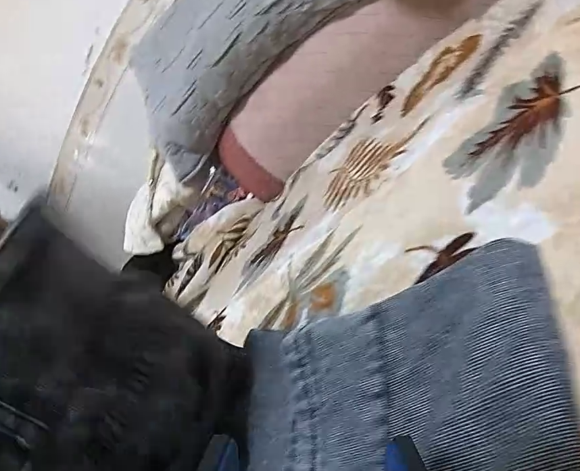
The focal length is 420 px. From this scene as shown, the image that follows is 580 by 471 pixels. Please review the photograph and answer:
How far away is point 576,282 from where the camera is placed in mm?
154

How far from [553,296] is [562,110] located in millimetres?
160

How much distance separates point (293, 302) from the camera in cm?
40.4

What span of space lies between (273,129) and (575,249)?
0.654 metres

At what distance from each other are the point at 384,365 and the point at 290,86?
630 mm

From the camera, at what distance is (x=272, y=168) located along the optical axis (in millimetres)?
804

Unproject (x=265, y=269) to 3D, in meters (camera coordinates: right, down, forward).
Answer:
(-0.031, 0.044, 0.531)

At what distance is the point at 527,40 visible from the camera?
0.345m

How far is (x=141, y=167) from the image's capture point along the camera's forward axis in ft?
4.056

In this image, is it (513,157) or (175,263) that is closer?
(513,157)

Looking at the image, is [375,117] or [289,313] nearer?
[289,313]

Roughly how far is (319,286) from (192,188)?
0.594 m

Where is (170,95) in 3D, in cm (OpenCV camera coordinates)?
(-24.2, -29.9, 80.3)

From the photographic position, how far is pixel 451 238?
260mm

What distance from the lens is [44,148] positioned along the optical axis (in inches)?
49.09

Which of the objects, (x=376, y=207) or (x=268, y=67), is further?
(x=268, y=67)

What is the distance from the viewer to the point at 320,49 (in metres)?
0.664

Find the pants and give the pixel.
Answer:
(435, 372)
